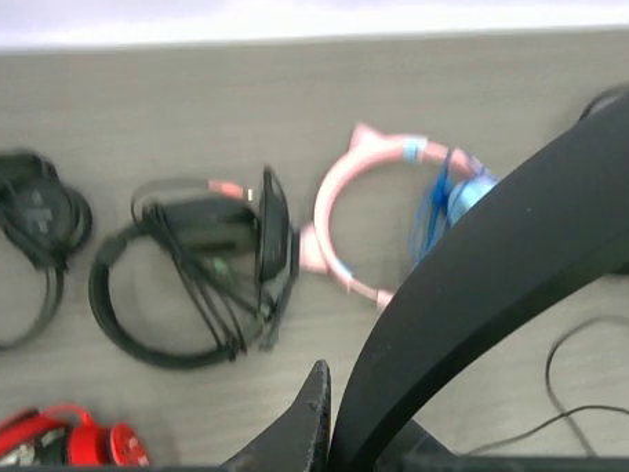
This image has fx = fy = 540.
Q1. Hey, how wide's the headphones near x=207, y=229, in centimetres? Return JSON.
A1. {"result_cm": 17.6}

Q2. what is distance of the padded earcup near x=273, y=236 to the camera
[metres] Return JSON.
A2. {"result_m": 0.464}

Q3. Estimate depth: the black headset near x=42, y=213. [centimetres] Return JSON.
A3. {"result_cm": 45.3}

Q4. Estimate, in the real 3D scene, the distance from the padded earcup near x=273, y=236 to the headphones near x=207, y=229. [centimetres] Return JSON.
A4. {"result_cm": 5.6}

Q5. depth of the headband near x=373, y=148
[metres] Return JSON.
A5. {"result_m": 0.545}

